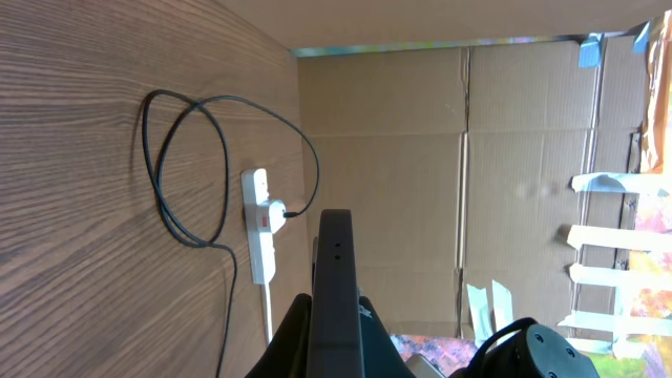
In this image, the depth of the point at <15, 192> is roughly 9 inches.
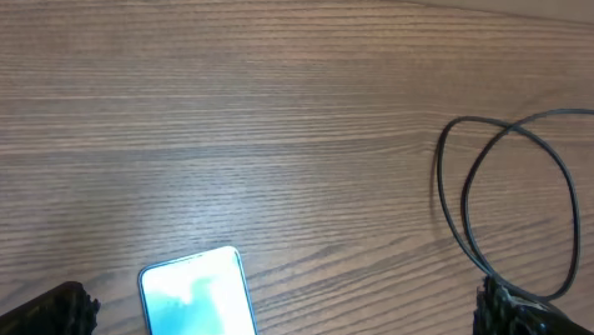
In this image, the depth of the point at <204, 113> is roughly 14 inches.
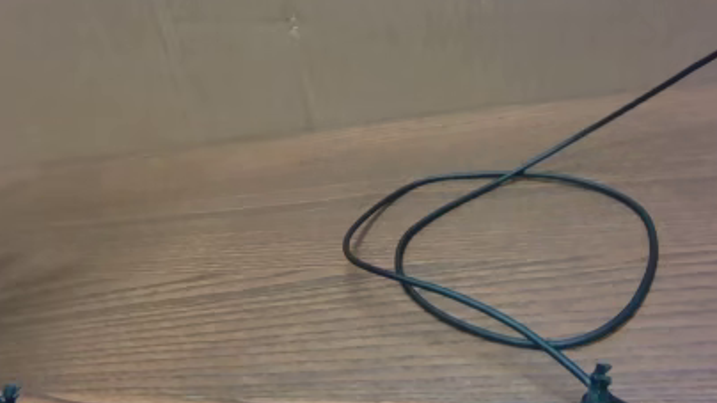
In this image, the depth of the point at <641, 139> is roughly 20 inches.
